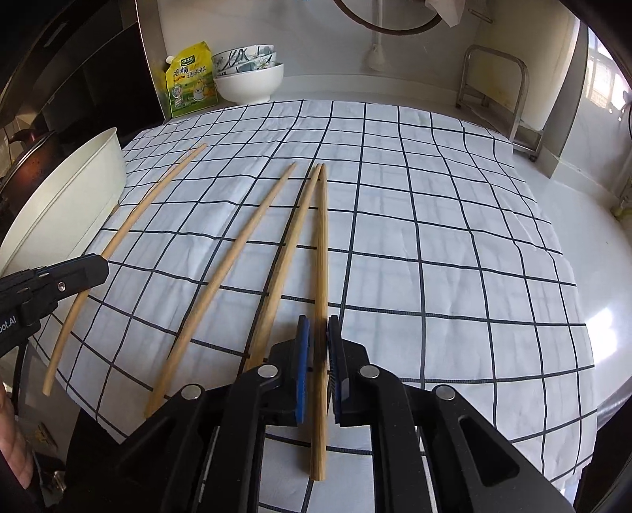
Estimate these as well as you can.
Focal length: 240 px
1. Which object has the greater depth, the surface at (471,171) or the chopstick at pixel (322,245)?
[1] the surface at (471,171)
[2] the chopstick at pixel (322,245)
[1] the surface at (471,171)
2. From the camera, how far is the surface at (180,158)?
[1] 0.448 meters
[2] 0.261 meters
[2] 0.261 meters
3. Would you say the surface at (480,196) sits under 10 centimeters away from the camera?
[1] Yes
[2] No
[2] No
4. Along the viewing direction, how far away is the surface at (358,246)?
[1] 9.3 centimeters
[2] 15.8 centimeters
[2] 15.8 centimeters
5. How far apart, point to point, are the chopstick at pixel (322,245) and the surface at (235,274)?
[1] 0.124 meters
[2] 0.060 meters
[2] 0.060 meters
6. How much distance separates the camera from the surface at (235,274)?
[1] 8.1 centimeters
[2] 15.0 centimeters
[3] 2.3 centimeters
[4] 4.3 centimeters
[2] 15.0 centimeters
